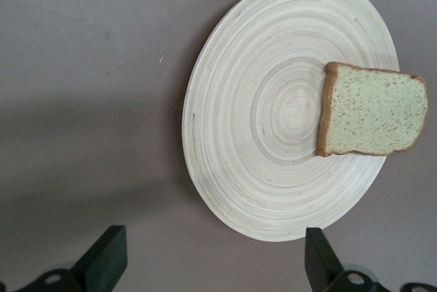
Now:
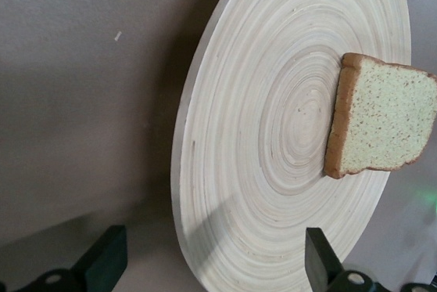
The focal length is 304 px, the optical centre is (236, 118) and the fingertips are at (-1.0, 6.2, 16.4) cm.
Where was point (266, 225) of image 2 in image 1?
[259, 180]
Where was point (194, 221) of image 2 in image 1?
[196, 160]
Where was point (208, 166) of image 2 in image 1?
[207, 130]
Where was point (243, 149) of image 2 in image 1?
[237, 125]
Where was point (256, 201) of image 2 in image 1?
[250, 162]
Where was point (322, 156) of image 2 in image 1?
[314, 139]
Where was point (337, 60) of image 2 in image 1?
[321, 67]
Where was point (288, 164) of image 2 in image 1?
[280, 141]
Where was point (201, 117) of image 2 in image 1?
[199, 101]
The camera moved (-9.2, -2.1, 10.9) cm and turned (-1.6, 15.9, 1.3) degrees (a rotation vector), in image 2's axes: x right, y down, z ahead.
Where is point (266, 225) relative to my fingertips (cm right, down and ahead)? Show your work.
Match in image 1: (259, 180)
Lens distortion: small
Corrected for the turn = (259, 180) rotated by (1.6, -15.9, -1.3) degrees = (175, 173)
Parallax in x = 175 − 266 = -91 px
Pixels from centre = 175 − 236 = -61 px
Depth = (focal length × move right − pixels from centre × move ahead) ÷ parallax = (304 × (-9.2) − (-61) × 10.9) ÷ (-91) = (-2796.8 − (-664.9)) ÷ (-91) = -2131.9 ÷ (-91) = 23.4 cm
Right of the camera = (x − centre x) × depth ÷ focal length = (266 − 236) × 23.4 ÷ 304 = 2.3 cm
Down from the camera = (y − centre y) × depth ÷ focal length = (225 − 118) × 23.4 ÷ 304 = 8.2 cm
Offset = (right, down, depth) − fingertips = (2.3, 8.2, 23.4) − (-1.0, 6.2, 16.4) = (3.3, 2.0, 7.0) cm
Between the fingers? no
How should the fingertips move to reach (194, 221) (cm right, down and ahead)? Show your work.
Match in image 1: (196, 160)
Lens distortion: small
Corrected for the turn = (196, 160) rotated by (1.6, -15.9, -1.3) degrees = (106, 156)
Parallax in x = 106 − 194 = -88 px
Pixels from centre = 106 − 236 = -130 px
Depth = (focal length × move right − pixels from centre × move ahead) ÷ parallax = (304 × (-9.2) − (-130) × 10.9) ÷ (-88) = (-2796.8 − (-1417)) ÷ (-88) = -1379.8 ÷ (-88) = 15.7 cm
Right of the camera = (x − centre x) × depth ÷ focal length = (194 − 236) × 15.7 ÷ 304 = -2.2 cm
Down from the camera = (y − centre y) × depth ÷ focal length = (221 − 118) × 15.7 ÷ 304 = 5.3 cm
Offset = (right, down, depth) − fingertips = (-2.2, 5.3, 15.7) − (-1.0, 6.2, 16.4) = (-1.2, -0.9, -0.7) cm
Between the fingers? yes
